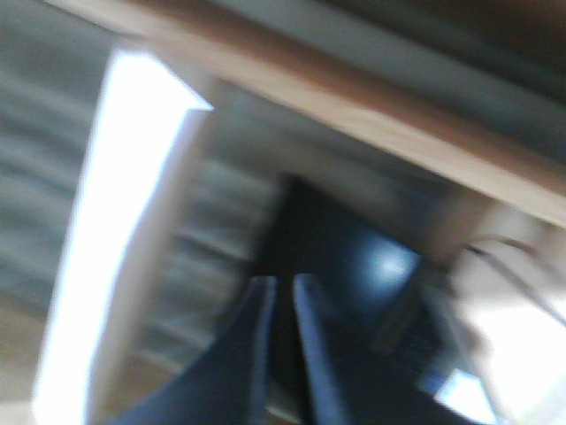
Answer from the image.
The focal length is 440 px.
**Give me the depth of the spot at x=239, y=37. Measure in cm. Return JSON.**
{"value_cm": 24.0}

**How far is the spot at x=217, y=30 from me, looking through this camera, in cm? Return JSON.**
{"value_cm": 23.0}

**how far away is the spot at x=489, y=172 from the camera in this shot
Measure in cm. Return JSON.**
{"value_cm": 21.4}

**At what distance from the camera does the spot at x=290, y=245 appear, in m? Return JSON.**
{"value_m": 0.608}

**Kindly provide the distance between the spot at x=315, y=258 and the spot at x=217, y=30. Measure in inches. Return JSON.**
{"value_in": 15.5}

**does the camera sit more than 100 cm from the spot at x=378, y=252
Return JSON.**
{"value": false}

